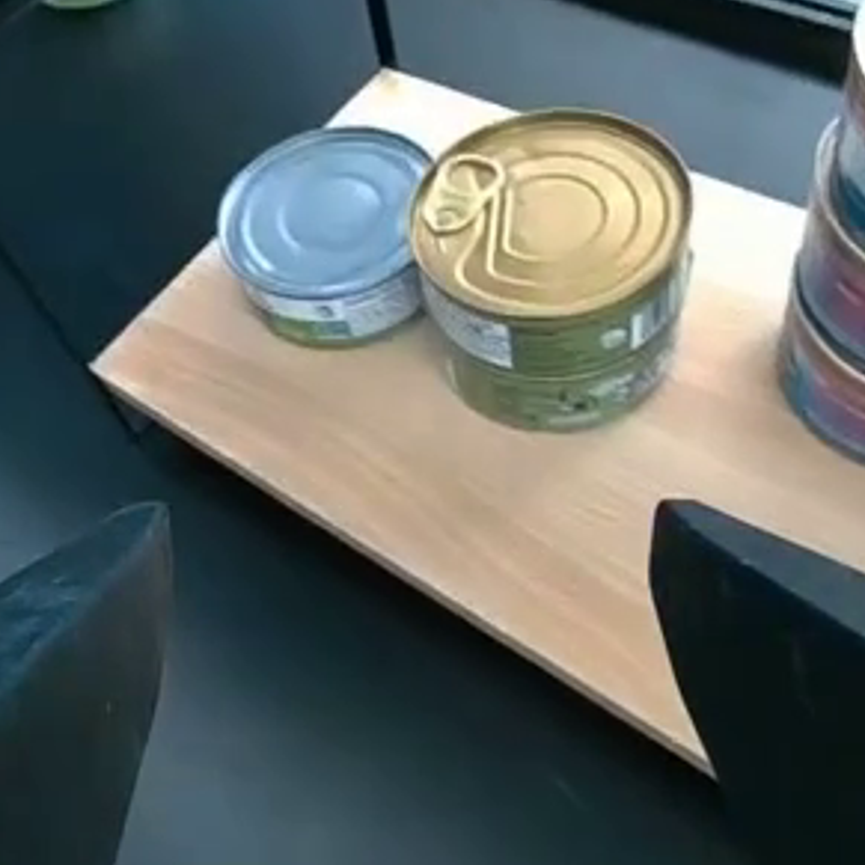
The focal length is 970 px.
Operator: need width of the gold-lidded tin at (548,221)
(Unit: cm) Number only.
Robot: 7.9
Operator: Estimate, in the real 3D scene, the distance from the gold-lidded tin at (548,221) to the tuna tin at (310,224). (Unit: cm) Number only.
Robot: 9.9
Operator: Checking: how far is the tuna tin at (310,224) from my camera right now? (Unit: cm) Number only.
Robot: 35.5
